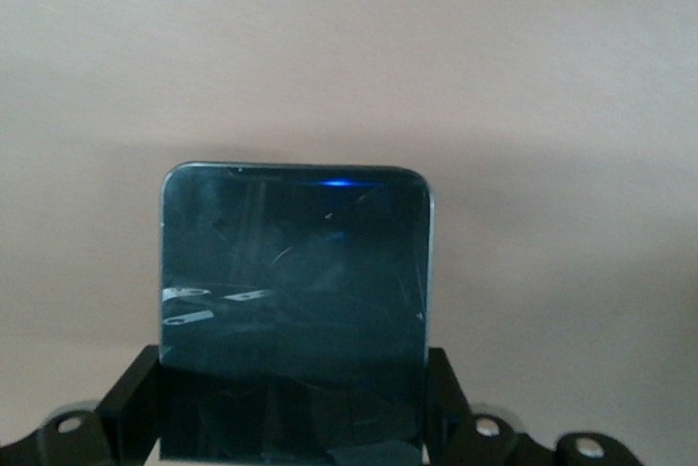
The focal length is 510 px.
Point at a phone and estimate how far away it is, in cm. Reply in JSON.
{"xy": [297, 266], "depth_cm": 14.7}
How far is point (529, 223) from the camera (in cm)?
21.1
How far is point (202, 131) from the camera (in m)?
0.201
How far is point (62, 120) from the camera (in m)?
0.199
